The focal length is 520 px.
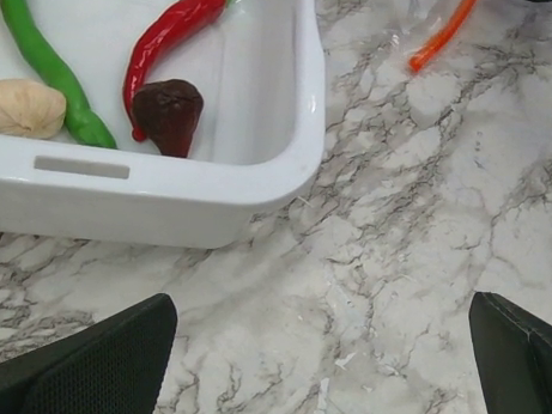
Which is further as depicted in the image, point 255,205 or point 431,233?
point 431,233

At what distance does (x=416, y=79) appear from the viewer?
500mm

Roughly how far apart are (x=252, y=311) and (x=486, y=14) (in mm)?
430

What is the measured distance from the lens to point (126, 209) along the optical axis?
0.952ft

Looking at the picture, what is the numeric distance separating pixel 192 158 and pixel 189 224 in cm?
11.0

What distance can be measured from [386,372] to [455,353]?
0.06 m

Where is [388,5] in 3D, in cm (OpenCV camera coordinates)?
(11.8, -20.9, 54.0)

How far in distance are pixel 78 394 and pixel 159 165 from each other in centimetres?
15.6

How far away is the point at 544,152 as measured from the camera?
0.49 meters

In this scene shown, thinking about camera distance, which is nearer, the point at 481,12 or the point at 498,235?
the point at 498,235

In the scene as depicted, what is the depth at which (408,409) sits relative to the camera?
35.4 centimetres

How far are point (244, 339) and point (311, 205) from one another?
4.71 inches

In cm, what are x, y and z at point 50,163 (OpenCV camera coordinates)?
(-9.5, -1.8, 23.7)

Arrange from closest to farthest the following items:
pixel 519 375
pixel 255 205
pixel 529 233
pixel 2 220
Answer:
1. pixel 519 375
2. pixel 255 205
3. pixel 2 220
4. pixel 529 233

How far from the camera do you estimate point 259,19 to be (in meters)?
0.48

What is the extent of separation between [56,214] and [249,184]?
0.13 metres

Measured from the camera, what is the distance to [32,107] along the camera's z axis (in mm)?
366

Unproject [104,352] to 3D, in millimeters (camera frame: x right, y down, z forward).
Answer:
(-34, 29, 108)

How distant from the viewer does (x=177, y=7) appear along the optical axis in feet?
1.45

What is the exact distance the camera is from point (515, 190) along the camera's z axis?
461 millimetres

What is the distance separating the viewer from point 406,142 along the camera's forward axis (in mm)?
463

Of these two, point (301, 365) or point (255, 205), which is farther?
point (301, 365)

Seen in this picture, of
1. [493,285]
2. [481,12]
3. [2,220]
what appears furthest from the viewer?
[481,12]
